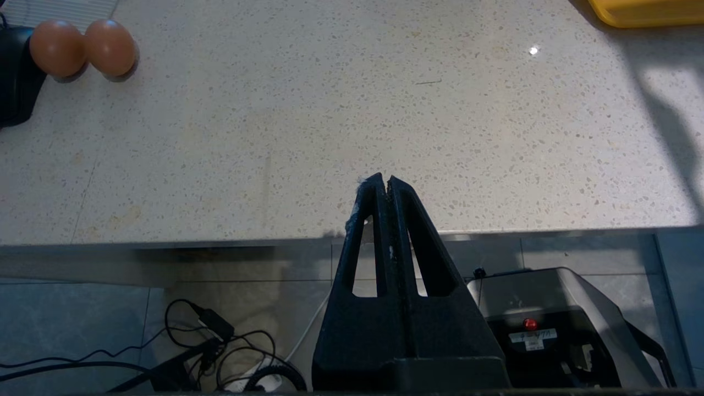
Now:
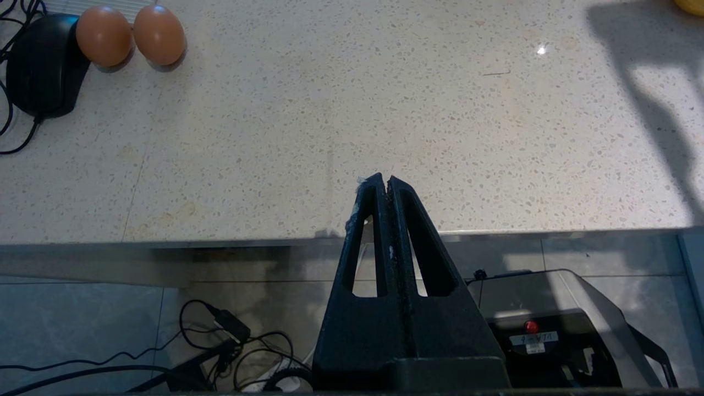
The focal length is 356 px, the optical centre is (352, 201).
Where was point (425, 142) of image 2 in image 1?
[358, 149]
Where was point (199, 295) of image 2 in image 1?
[185, 294]
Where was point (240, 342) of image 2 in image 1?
[223, 340]
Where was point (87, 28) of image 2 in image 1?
[40, 41]
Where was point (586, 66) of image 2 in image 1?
[513, 75]
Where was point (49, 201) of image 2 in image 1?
[4, 205]
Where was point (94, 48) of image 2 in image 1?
[47, 60]
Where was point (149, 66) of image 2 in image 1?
[102, 77]
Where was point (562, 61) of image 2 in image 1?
[491, 70]
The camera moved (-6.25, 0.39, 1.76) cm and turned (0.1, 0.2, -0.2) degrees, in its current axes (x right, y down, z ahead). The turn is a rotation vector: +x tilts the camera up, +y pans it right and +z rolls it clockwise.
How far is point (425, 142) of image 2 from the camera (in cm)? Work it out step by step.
Match in image 1: (358, 149)
Lens distortion: small
Without the rotation = (358, 149) rotated by (-0.1, -0.2, 0.2) degrees = (357, 150)
Disparity in x = 357 - 425 = -68 px
Pixels from centre = 357 - 352 = 5 px
Depth = (focal length * move right - pixels from centre * move ahead) / disparity = (356 * (-6.25) - 5 * 1.76) / (-68) = (-2225 - 8.8) / (-68) = -2233.8 / (-68) = 32.9 cm
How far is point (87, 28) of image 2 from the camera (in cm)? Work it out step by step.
Match in image 1: (40, 41)
Lens distortion: small
Without the rotation = (40, 41) rotated by (-0.1, -0.2, 0.2) degrees = (39, 40)
Disparity in x = 39 - 87 = -48 px
Pixels from centre = 39 - 352 = -313 px
Depth = (focal length * move right - pixels from centre * move ahead) / disparity = (356 * (-6.25) - (-313) * 1.76) / (-48) = (-2225 - (-550.88)) / (-48) = -1674.12 / (-48) = 34.9 cm
